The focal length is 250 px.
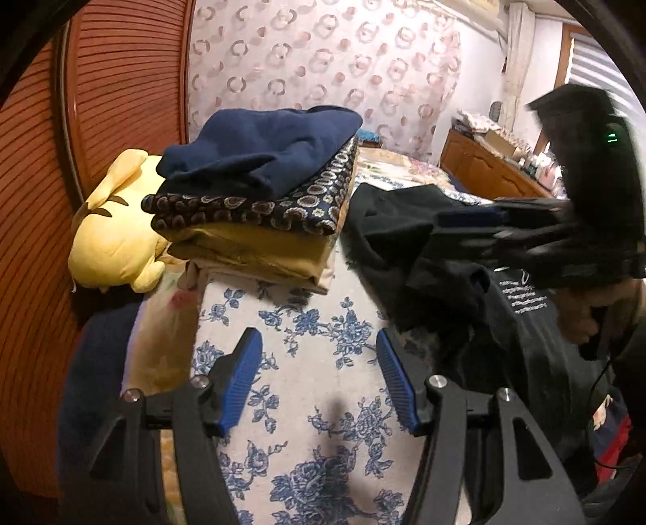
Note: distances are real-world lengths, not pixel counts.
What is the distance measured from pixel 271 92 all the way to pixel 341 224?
190.8cm

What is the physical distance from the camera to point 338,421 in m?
0.13

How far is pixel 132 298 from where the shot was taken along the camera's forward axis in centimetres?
40.6

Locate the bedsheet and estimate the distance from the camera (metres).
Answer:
(323, 363), 0.155 metres

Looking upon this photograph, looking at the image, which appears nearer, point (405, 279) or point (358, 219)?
point (405, 279)

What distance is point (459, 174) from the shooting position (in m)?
1.81

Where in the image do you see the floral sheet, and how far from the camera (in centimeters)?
(306,323), 17.6 centimeters

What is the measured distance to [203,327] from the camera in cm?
15.7

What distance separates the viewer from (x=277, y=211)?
16.4 centimetres

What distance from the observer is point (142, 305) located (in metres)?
0.41

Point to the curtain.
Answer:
(323,60)

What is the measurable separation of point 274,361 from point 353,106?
2.08 meters

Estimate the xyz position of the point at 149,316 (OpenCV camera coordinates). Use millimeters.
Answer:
(-337, 98, 396)

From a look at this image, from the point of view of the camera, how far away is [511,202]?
0.477 ft

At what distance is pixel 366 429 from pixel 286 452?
0.163 ft

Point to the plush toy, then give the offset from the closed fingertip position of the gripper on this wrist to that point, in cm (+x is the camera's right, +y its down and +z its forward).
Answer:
(113, 230), offset (-38.9, -10.4, 20.9)

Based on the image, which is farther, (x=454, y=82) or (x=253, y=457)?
(x=454, y=82)

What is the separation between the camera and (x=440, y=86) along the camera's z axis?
4.968 feet

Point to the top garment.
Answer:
(263, 149)

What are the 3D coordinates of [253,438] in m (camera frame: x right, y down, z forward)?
(-0.038, 0.097, 0.111)

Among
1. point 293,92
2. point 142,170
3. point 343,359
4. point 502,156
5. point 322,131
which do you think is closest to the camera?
point 343,359
